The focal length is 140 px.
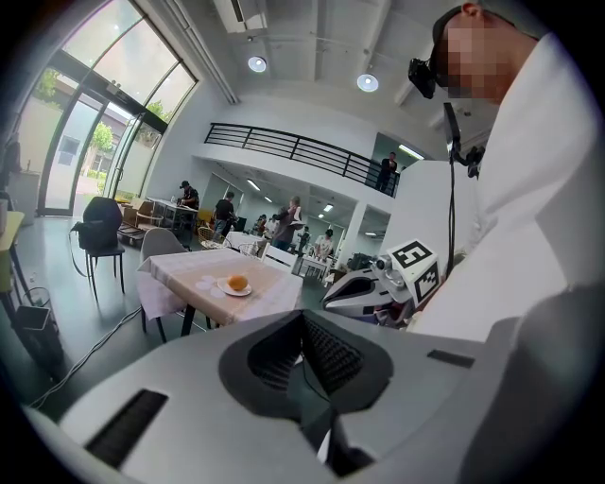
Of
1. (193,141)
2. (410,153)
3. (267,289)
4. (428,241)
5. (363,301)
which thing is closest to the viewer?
(363,301)

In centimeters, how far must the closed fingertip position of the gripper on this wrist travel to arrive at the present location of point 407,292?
16.1

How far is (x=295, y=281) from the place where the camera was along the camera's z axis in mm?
1001

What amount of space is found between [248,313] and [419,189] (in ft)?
12.377

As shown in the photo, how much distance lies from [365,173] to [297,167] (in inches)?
75.64

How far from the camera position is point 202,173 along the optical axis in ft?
13.421

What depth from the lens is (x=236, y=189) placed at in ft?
19.361

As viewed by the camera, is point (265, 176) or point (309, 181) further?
point (265, 176)

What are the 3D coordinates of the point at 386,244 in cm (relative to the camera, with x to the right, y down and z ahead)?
(218.1, 7.3, 336.3)

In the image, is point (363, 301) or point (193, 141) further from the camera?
point (193, 141)

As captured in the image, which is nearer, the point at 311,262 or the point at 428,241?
the point at 428,241

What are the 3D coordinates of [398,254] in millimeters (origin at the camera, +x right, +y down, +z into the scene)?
(159, 22, 208)

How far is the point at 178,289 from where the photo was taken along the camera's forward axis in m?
0.452

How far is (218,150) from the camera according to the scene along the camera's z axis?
3.465m

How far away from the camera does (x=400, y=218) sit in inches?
119.70

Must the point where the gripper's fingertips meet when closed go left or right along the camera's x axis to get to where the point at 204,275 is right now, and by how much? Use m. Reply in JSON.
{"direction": "left", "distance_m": 0.463}

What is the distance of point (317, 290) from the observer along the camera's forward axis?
124.69 inches

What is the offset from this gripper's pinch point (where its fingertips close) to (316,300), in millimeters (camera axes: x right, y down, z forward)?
(275, 1072, 2502)

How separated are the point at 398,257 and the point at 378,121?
526.1 centimetres

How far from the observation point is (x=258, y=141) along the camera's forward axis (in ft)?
11.693

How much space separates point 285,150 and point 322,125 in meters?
1.401

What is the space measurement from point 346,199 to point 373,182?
94.5cm

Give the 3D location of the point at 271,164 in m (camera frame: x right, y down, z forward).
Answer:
(-0.794, -2.057, 3.518)

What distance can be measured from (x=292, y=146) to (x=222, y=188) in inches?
142.68

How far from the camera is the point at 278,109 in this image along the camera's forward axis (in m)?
3.454

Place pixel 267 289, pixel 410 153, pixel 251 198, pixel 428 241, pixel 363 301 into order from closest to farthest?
pixel 363 301, pixel 267 289, pixel 428 241, pixel 410 153, pixel 251 198

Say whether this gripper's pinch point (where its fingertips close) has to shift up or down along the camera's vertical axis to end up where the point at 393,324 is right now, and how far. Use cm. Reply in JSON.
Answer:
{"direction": "down", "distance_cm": 8.4}
